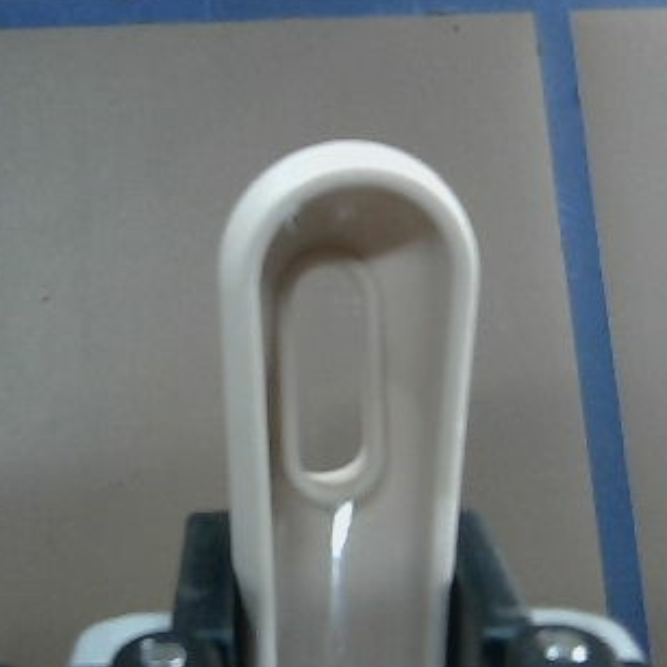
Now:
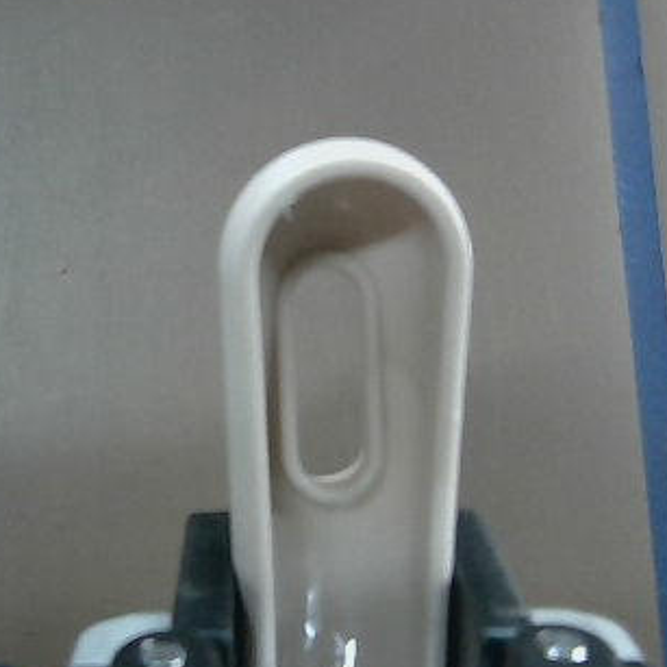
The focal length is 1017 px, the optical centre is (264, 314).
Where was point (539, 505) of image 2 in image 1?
[493, 504]
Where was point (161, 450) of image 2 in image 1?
[141, 464]
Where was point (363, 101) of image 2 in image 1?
[321, 133]
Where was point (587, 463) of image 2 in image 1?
[537, 464]
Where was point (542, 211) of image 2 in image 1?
[489, 232]
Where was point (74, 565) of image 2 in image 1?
[62, 573]
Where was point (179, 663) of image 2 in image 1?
on the gripper
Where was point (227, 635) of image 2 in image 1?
on the gripper
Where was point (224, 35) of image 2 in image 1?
[190, 75]
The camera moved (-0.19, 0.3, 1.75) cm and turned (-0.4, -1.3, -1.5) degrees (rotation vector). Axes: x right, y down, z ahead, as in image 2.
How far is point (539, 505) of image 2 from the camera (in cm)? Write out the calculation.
Match in image 1: (493, 504)
Lens distortion: small
With the camera's turn undone = (493, 504) rotated by (0.4, 1.3, 1.5) degrees = (512, 504)
Parallax in x = 512 - 539 = -27 px
Pixels from centre = 512 - 264 = 248 px
Depth = (focal length * move right - pixels from centre * move ahead) / parallax = (1017 * (-0.19) - 248 * 1.75) / (-27) = (-193.23 - 434) / (-27) = -627.23 / (-27) = 23.2 cm
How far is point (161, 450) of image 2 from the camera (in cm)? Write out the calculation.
Match in image 1: (141, 464)
Lens distortion: small
With the camera's turn undone = (141, 464) rotated by (0.4, 1.3, 1.5) degrees = (161, 453)
Parallax in y = 453 - 450 = 3 px, too small to triangulate
Estimated depth ~ 22.8 cm
